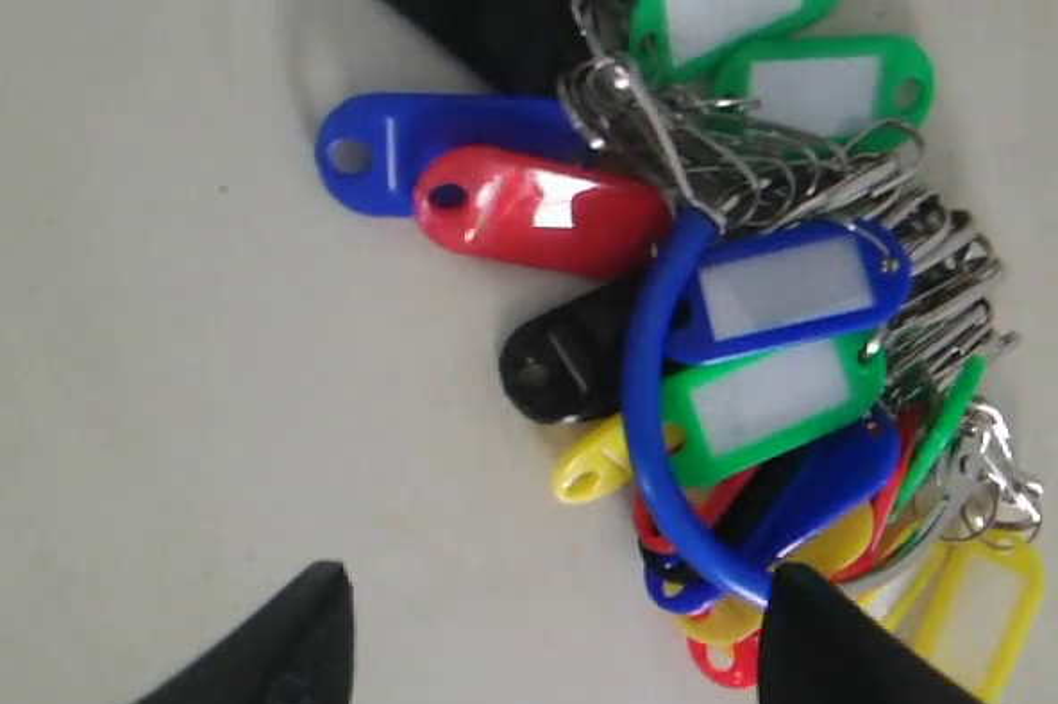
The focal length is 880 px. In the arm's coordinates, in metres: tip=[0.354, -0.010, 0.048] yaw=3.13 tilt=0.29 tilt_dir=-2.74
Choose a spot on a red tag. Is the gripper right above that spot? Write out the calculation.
Red tag: at (494, 204)
Where the gripper would land: (485, 482)
Offset right in the picture ≈ -0.001 m
Offset up in the picture ≈ 0.054 m
Picture right, in the arm's axes = (cos(yaw), sin(yaw)) = (cos(3.13), sin(3.13)) = (-1.000, 0.012)
Picture up, in the arm's axes = (-sin(yaw), cos(yaw)) = (-0.012, -1.000)
Move = offset right · picture right + offset up · picture up = -0.001 · (-1.000, 0.012) + 0.054 · (-0.012, -1.000) = (0.000, -0.054) m
New position = tip + move = (0.354, -0.010) + (0.000, -0.054) = (0.354, -0.064) m
Distance to move = √(0.000² + (-0.054)²) = 0.054 m
Lined up (within 0.02 m)? 0.054 ≥ 0.02, so no
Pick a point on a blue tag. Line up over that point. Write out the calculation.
Blue tag: at (824, 277)
Where the gripper would land: (485, 482)
Offset right in the picture ≈ 0.058 m
Offset up in the picture ≈ 0.043 m
Picture right, in the arm's axes = (cos(yaw), sin(yaw)) = (cos(3.13), sin(3.13)) = (-1.000, 0.012)
Picture up, in the arm's axes = (-sin(yaw), cos(yaw)) = (-0.012, -1.000)
Move = offset right · picture right + offset up · picture up = 0.058 · (-1.000, 0.012) + 0.043 · (-0.012, -1.000) = (-0.059, -0.042) m
New position = tip + move = (0.354, -0.010) + (-0.059, -0.042) = (0.295, -0.052) m
Distance to move = √((-0.059)² + (-0.042)²) = 0.072 m
Lined up before moving (within 0.02 m)? 0.072 ≥ 0.02, so no
